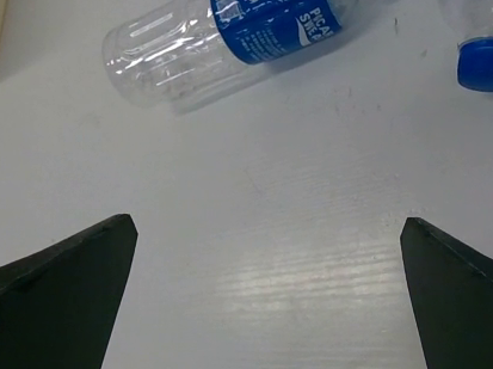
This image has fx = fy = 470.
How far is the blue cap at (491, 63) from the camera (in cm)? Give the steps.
Real size ≈ 2.6 cm
Edges: (491, 38), (491, 91)
Size in pixels = 91 - 38 = 53 px
Distance from the camera = focal length × real size / size in pixels = 470 × 2.6 / 53 = 23.1 cm
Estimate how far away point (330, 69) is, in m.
0.317
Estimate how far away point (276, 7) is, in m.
0.283
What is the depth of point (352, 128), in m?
0.300
